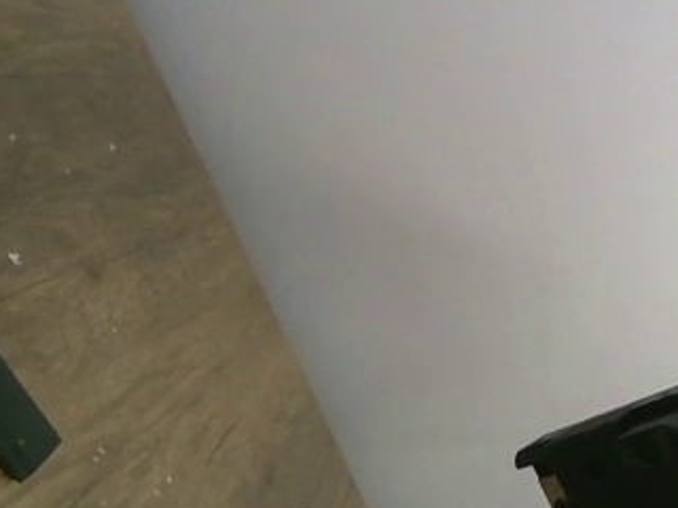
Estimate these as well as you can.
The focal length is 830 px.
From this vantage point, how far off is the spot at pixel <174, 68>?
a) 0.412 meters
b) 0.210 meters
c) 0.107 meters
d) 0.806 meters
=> d)
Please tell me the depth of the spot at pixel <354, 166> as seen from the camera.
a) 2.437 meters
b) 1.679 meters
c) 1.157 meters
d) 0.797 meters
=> d)
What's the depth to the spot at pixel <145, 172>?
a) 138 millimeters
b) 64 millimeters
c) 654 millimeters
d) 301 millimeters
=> c)
